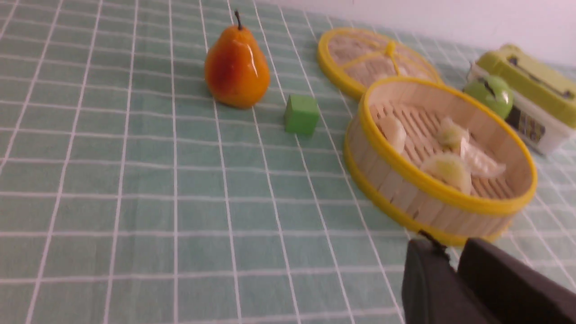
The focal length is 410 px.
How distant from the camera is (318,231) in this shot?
39.8cm

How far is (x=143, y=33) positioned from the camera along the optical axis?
55.9cm

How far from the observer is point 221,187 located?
0.406 m

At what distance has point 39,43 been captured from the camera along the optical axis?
483mm

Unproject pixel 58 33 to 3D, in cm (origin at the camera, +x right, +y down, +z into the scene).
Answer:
(-28.9, -16.6, 50.7)

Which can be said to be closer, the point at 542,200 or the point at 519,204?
the point at 519,204

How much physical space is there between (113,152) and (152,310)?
173mm

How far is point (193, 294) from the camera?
1.029 ft

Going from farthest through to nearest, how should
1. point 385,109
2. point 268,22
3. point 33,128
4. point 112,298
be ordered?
point 268,22, point 385,109, point 33,128, point 112,298

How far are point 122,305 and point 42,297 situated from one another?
0.175ft

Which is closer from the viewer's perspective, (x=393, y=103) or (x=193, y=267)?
(x=193, y=267)

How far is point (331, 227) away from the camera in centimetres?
40.7

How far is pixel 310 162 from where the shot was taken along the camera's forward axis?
18.57 inches

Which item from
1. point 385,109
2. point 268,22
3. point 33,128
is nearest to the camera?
point 33,128

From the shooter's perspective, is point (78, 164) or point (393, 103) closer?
point (78, 164)

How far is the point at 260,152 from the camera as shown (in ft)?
1.508

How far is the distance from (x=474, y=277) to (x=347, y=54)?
560 millimetres

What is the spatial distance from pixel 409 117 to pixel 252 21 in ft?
1.082

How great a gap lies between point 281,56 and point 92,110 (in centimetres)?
30.0

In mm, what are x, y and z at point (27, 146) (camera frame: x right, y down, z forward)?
(-242, -19, 375)

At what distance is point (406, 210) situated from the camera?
0.410m

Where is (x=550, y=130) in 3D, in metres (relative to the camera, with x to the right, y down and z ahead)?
(0.377, -0.054, 0.595)

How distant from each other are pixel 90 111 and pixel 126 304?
0.226m
